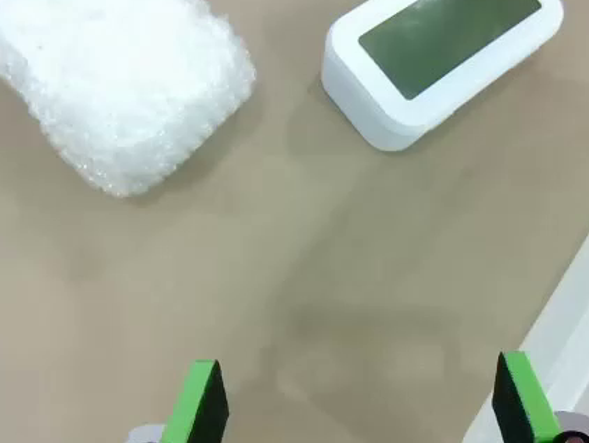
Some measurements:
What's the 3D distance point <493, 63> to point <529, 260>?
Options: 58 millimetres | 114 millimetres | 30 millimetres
114 millimetres
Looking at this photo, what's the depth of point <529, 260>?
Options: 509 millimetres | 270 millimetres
270 millimetres
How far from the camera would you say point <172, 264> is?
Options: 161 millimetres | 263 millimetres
263 millimetres
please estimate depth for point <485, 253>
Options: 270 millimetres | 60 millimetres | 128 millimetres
270 millimetres
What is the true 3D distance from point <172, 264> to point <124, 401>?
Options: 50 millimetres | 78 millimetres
78 millimetres
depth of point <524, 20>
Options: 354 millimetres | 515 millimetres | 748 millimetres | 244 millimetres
244 millimetres
